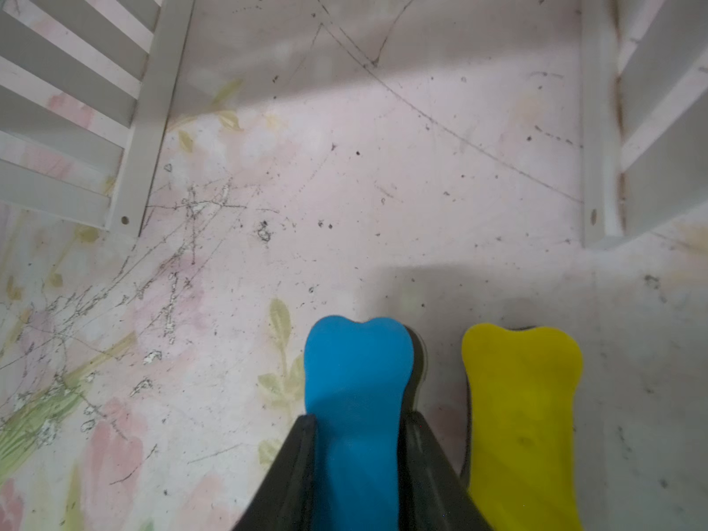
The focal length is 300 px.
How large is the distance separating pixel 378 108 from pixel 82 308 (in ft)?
0.88

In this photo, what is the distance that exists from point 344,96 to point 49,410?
12.11 inches

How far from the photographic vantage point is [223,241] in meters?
0.19

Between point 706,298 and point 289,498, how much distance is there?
0.14 metres

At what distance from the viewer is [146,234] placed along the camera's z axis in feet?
0.73

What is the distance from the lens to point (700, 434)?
9.6cm

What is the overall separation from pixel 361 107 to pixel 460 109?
0.06 m

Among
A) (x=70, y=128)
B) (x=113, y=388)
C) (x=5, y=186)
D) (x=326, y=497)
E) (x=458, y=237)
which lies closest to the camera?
(x=326, y=497)

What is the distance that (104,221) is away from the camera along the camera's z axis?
20.6 cm

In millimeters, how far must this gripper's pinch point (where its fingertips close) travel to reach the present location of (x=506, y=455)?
50

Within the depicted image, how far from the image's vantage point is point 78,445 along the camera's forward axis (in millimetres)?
212

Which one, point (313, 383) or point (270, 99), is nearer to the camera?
point (313, 383)

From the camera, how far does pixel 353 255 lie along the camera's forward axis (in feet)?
0.51

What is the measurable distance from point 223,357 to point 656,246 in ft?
0.68

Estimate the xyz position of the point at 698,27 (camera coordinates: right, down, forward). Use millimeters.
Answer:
(88, -57, 74)

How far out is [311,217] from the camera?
0.17m

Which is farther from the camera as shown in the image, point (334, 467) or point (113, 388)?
point (113, 388)

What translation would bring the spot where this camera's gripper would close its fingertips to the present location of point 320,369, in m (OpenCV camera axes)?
(-0.012, -0.017, 0.002)

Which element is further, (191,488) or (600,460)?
(191,488)

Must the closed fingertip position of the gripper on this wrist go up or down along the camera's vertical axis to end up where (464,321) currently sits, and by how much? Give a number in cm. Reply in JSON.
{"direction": "up", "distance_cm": 2.7}

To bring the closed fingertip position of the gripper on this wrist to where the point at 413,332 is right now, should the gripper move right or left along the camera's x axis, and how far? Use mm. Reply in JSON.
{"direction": "right", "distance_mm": 26}

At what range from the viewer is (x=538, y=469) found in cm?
9.4

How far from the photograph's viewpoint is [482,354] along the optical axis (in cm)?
10.6

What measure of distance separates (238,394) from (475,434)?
12.5cm

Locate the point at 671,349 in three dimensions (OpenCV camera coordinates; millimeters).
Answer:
(110, 27, 102)

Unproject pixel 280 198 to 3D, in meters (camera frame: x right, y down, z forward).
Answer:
(-0.045, -0.038, 0.180)

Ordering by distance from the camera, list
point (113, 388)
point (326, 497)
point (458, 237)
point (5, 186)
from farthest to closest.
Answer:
point (113, 388)
point (5, 186)
point (458, 237)
point (326, 497)
